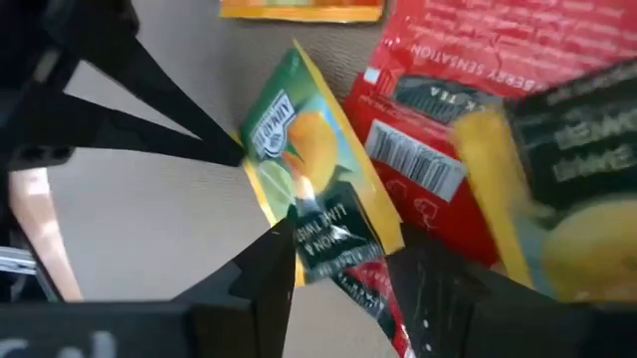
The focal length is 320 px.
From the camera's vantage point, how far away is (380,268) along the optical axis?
113mm

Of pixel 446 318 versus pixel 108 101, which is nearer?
pixel 446 318

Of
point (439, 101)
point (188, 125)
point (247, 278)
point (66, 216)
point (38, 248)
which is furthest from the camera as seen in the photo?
point (38, 248)

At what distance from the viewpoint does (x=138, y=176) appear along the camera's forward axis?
215 mm

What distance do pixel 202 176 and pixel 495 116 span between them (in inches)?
5.55

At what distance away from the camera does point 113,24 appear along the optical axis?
11.9 centimetres

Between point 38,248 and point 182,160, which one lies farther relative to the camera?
point 38,248

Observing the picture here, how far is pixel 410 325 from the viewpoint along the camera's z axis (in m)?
0.088

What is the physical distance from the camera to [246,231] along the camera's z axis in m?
0.156

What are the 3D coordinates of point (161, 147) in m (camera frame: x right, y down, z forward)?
(-0.068, -0.014, 0.140)

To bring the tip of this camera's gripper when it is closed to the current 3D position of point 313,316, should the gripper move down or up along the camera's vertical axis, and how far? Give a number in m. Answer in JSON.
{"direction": "down", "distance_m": 0.039}

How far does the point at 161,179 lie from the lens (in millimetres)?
198

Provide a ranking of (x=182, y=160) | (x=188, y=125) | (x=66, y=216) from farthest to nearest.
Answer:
1. (x=66, y=216)
2. (x=182, y=160)
3. (x=188, y=125)

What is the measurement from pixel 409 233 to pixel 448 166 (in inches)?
0.89

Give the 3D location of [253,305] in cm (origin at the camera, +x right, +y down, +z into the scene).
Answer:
(-1.0, 2.0, 5.2)

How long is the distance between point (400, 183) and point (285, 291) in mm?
52

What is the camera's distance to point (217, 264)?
17.3 cm

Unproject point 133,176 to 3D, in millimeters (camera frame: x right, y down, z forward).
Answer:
(-125, -2, 220)

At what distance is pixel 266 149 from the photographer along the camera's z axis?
13.6 centimetres

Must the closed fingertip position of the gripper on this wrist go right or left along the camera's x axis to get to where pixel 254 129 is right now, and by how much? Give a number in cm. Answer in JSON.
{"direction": "left", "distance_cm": 3.8}

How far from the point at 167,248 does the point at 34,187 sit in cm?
28.4

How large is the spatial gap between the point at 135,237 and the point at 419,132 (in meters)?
0.212

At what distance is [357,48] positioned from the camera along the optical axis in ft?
0.373

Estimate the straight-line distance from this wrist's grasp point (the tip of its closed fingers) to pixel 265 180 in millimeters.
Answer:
48

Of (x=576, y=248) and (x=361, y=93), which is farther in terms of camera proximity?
(x=361, y=93)

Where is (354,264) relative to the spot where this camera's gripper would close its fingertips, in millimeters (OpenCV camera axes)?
(2, 11, 3)

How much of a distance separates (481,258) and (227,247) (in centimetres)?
12.0
